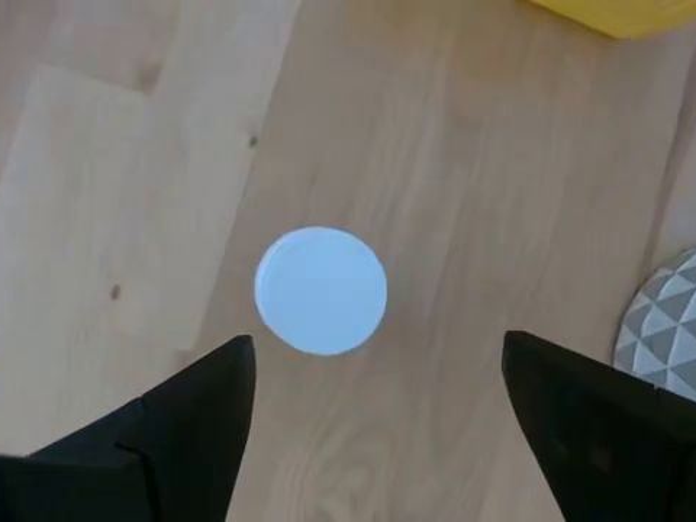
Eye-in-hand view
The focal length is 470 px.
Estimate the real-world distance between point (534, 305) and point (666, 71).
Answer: About 135 mm, straight-line.
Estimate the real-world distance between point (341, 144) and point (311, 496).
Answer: About 155 mm, straight-line.
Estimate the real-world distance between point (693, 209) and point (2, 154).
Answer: About 316 mm, straight-line.
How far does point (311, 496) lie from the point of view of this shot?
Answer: The camera is 203 mm from point (311, 496).
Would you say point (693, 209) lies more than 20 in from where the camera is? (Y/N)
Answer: N
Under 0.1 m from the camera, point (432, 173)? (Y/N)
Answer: N
